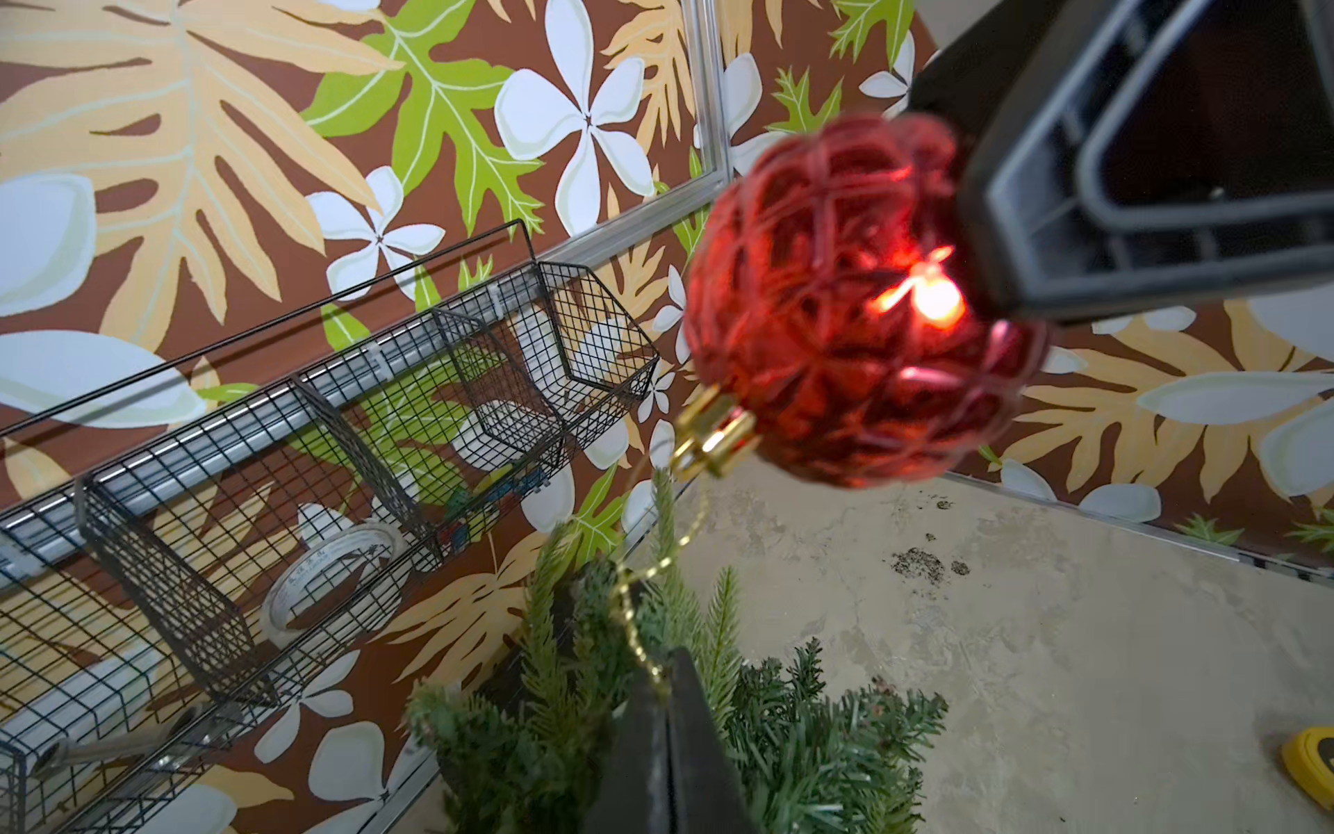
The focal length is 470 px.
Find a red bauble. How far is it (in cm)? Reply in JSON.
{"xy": [836, 331], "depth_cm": 5.8}
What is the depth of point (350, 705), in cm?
44.8
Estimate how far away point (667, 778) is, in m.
0.065
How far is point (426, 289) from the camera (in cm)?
41.8
